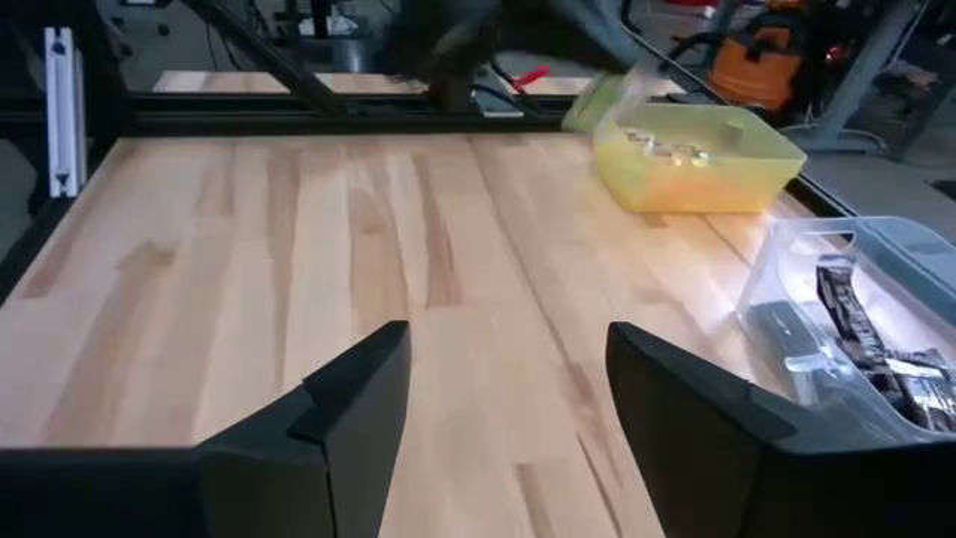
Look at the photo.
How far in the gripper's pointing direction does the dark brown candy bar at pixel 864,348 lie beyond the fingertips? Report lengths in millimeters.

The dark brown candy bar at pixel 864,348: 209 millimeters.

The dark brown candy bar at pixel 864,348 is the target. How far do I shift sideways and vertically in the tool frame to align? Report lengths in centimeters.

To center the dark brown candy bar at pixel 864,348 on the tool axis, the gripper moves 27.0 centimeters to the right and 12.2 centimeters down.

